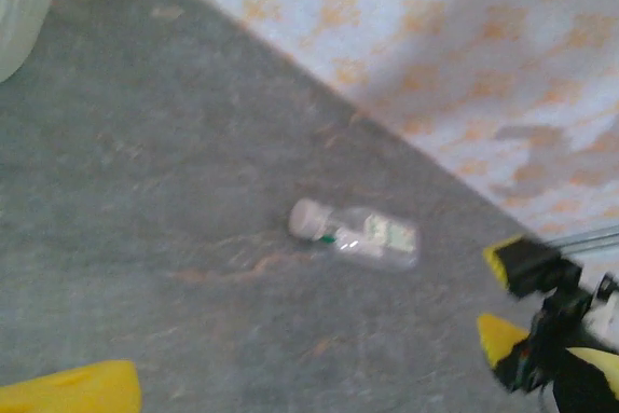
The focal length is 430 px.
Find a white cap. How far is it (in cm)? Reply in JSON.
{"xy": [310, 215], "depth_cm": 44.9}
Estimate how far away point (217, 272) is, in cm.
41.0
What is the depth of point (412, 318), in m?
0.575
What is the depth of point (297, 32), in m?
0.525
